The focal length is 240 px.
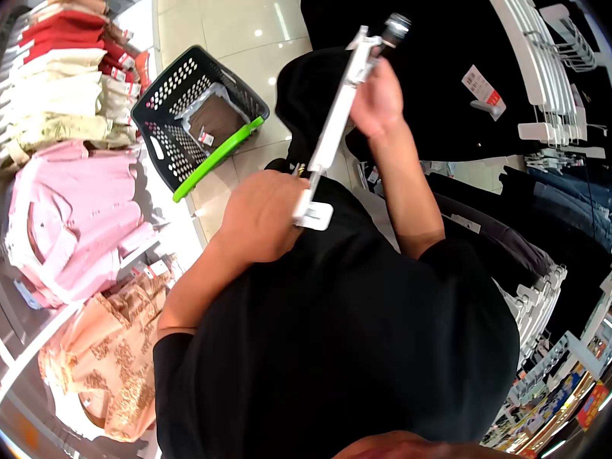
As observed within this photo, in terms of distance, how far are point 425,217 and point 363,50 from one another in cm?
24.8

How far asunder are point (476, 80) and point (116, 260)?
0.954 meters

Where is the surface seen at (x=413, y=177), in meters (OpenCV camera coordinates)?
(0.155, -0.074, 0.309)

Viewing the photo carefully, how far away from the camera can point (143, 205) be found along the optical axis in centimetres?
109.6

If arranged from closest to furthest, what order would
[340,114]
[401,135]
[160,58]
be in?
[340,114]
[401,135]
[160,58]

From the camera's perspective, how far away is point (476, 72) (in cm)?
23.0

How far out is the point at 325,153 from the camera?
192mm

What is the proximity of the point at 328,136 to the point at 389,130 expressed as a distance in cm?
13.6

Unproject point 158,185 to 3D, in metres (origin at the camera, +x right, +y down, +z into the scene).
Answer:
(-0.829, -0.247, 1.122)

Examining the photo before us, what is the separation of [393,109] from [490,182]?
177.5 cm

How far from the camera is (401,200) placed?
32.8 cm

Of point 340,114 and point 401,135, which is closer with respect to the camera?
point 340,114

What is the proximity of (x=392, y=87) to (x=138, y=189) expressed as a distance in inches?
52.64

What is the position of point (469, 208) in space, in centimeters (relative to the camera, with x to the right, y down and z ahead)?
(44.5, -5.4, 52.8)

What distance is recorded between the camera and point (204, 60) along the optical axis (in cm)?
72.3

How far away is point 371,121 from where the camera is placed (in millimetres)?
285

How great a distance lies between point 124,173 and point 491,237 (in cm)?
120.1

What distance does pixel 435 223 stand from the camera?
1.069 feet

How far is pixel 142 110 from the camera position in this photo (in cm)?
67.1

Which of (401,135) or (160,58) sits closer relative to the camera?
(401,135)

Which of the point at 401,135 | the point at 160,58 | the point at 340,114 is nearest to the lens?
the point at 340,114

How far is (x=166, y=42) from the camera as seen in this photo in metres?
0.913
